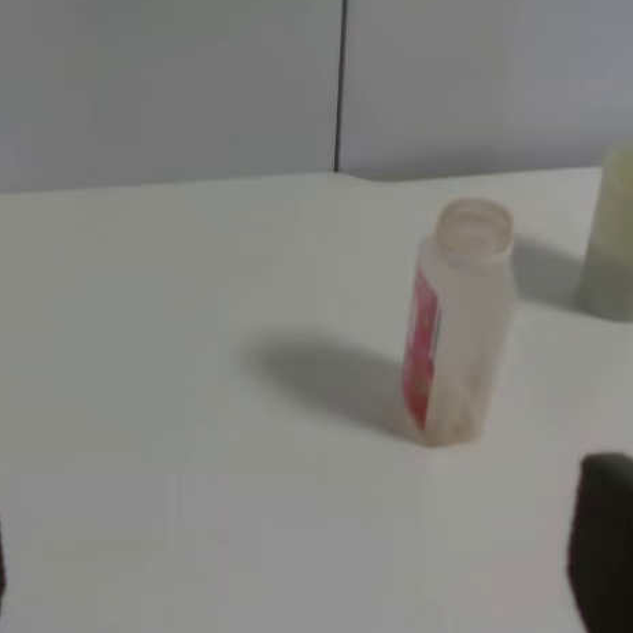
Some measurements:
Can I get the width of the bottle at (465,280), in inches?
Just about 2.1 inches.
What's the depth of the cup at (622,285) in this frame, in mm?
About 566 millimeters.
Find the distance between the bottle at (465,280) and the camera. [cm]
Somewhere near 42.7 centimeters.
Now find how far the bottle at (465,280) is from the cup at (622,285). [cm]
About 20.0 centimeters.
